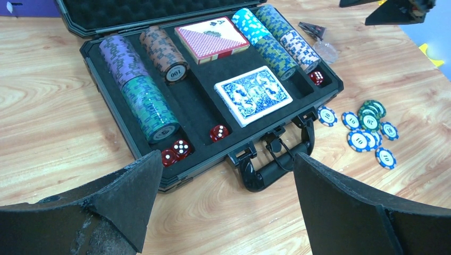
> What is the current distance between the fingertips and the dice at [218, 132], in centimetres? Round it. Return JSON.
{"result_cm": 13}
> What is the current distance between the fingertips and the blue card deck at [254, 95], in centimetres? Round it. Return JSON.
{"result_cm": 17}
